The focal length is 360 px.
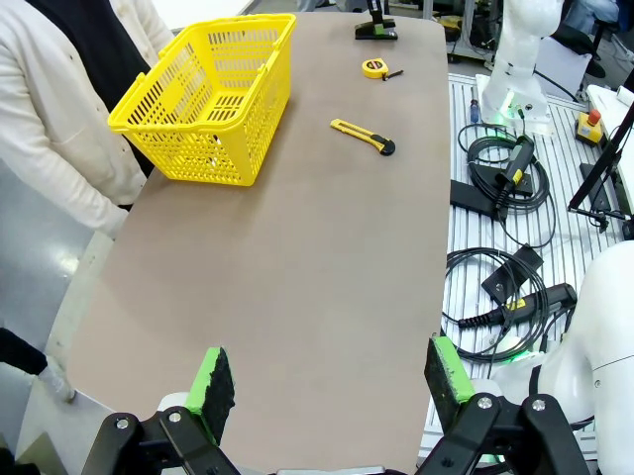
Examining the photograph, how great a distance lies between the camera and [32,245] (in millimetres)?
1817

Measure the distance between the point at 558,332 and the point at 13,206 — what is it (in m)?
3.229

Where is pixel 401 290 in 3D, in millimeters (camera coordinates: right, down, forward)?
(130, 75, 523)

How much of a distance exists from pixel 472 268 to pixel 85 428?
1670mm

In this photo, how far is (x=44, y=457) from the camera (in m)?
1.141

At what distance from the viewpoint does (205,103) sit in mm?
759

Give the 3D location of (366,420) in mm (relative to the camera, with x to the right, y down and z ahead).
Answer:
(68, 241, 436)

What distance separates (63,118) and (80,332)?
40.0cm

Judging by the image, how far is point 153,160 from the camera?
0.595 m

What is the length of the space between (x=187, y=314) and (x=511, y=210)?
0.706 metres

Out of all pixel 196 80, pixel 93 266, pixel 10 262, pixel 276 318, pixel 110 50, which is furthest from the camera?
pixel 10 262

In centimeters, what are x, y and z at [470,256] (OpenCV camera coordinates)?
(31.7, 3.4, 68.8)

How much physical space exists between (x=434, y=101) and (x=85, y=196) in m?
0.757

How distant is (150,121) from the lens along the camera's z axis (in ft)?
1.971

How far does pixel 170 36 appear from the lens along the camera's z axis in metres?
0.769

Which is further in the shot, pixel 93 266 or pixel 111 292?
pixel 93 266

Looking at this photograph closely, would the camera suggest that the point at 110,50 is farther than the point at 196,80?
No

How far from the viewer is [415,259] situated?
21.43 inches

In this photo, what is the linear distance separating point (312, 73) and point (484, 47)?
1.970 metres

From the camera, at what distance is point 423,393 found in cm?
44.5

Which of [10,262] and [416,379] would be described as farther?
[10,262]

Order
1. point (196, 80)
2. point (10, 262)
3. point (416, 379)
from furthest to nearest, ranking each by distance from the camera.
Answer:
point (10, 262) → point (196, 80) → point (416, 379)

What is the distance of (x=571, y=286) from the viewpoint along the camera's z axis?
0.587 metres
